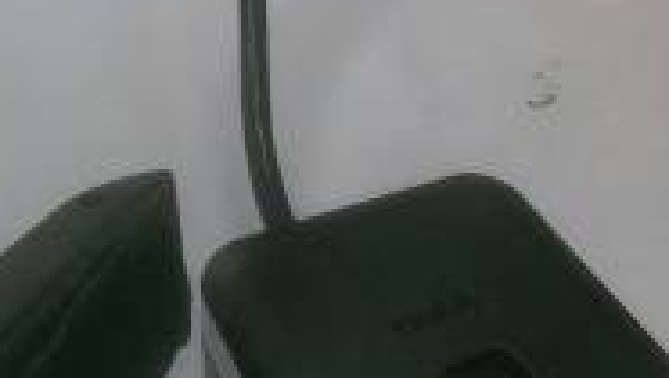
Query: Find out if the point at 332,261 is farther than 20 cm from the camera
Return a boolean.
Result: false
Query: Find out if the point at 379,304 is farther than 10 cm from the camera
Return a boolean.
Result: true
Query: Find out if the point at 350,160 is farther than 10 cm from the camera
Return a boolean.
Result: true
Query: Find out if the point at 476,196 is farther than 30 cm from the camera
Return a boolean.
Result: false
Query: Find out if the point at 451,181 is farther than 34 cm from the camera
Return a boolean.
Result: false
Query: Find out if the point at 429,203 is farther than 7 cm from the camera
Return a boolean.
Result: true
